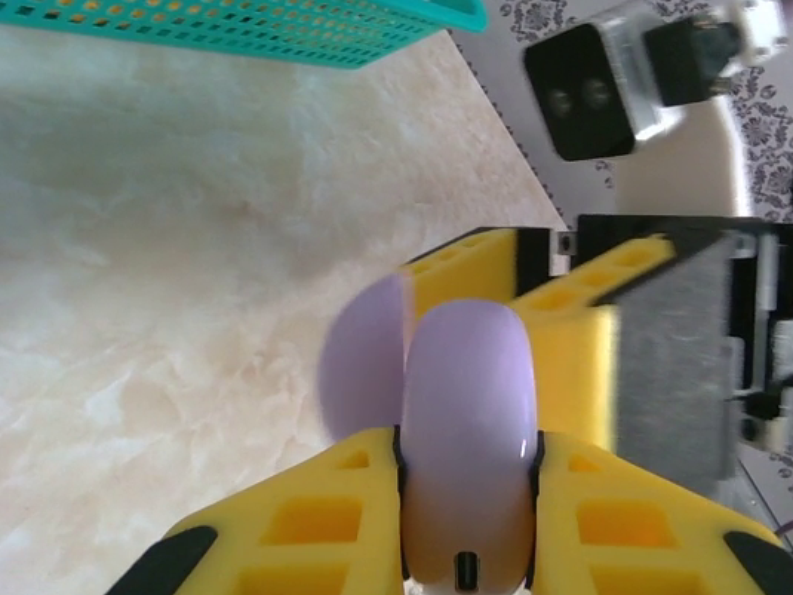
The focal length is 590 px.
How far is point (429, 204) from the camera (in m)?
0.456
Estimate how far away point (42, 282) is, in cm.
22.5
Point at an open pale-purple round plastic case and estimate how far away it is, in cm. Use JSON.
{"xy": [469, 399], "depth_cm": 8.0}
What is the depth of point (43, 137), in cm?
25.0
